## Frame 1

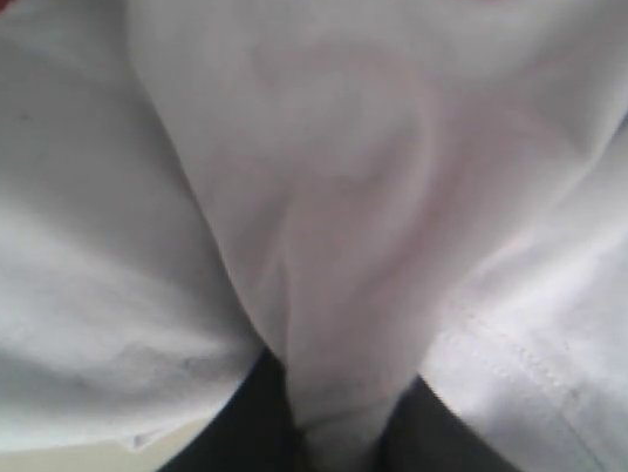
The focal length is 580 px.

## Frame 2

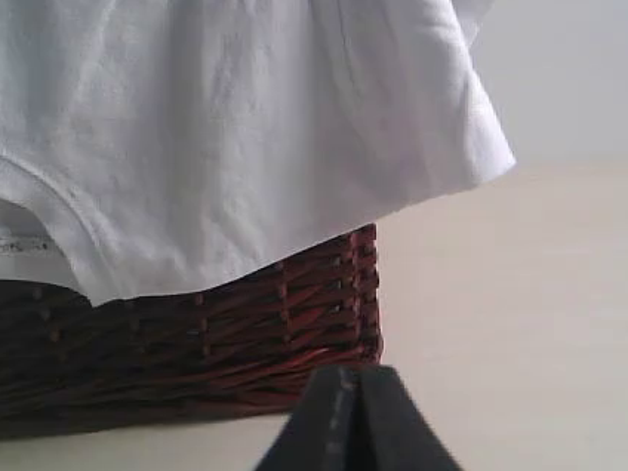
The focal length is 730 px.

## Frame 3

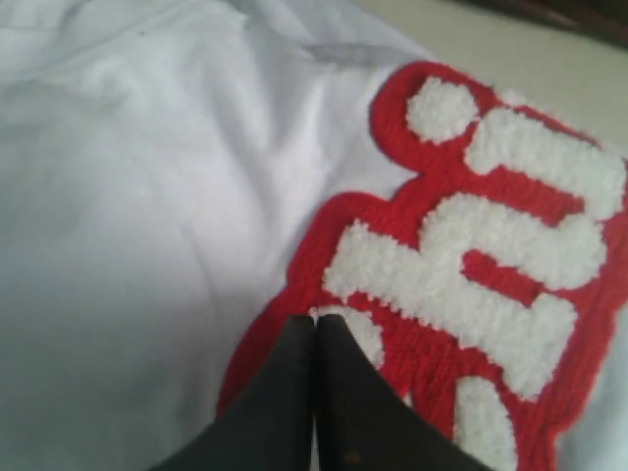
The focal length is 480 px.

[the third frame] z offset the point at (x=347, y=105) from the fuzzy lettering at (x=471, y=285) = 0.02 meters.
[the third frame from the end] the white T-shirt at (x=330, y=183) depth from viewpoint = 0.11 meters.
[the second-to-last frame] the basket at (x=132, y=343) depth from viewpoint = 0.41 meters.
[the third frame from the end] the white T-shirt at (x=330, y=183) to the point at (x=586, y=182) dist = 0.06 meters.
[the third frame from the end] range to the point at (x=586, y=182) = 0.12 meters.
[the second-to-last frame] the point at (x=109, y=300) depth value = 0.37 meters.
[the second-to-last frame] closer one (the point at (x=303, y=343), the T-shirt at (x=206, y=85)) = The T-shirt at (x=206, y=85).
